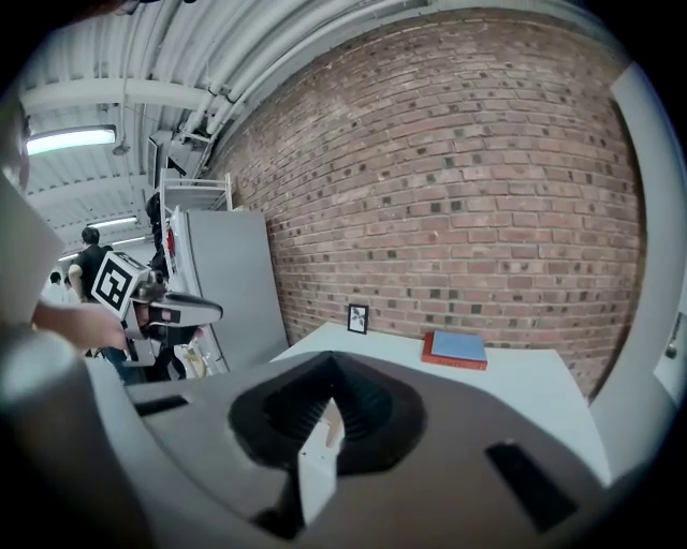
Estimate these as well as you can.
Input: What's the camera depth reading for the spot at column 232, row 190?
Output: In camera coordinates, the spot at column 232, row 190 has a depth of 1305 millimetres.
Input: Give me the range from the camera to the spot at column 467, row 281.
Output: Looking through the camera, the spot at column 467, row 281 is about 542 millimetres away.
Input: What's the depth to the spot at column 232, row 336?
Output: The camera is separated from the spot at column 232, row 336 by 828 millimetres.
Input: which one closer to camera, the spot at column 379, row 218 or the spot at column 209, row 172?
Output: In this photo, of the spot at column 379, row 218 and the spot at column 209, row 172, the one closer to the camera is the spot at column 379, row 218.
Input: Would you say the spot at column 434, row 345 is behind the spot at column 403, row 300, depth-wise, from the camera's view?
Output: nope
